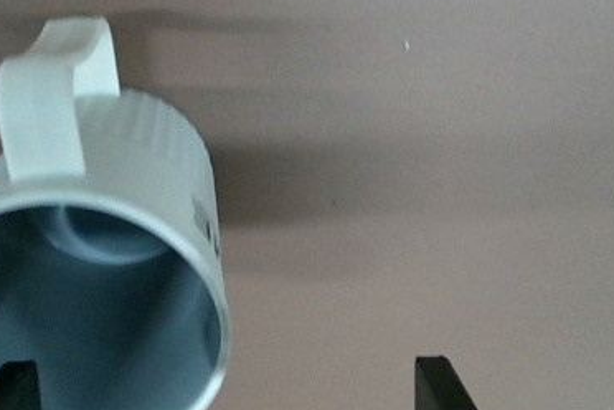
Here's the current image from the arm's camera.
Q: Which of the handle at pixel x=66, y=65 or the white cup at pixel x=75, y=265 would a ball rolled straight from the camera at constant speed take longer to hit, if aimed at each in turn?
A: The white cup.
Q: Is a leftward sweep from the image centre the one that risks meeting the handle at pixel x=66, y=65?
A: Yes.
Q: Which way should the gripper drift, right or left, to steer clear of the handle at pixel x=66, y=65?
A: Right.
